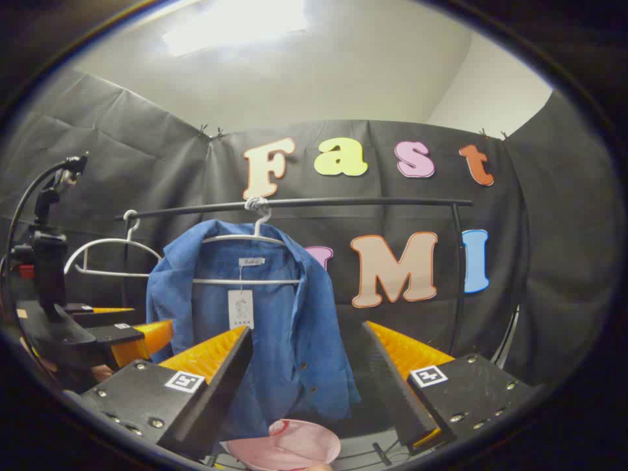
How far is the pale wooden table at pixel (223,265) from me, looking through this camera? No pale wooden table in view, so I can't say.
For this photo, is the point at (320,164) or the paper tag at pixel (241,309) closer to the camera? the paper tag at pixel (241,309)
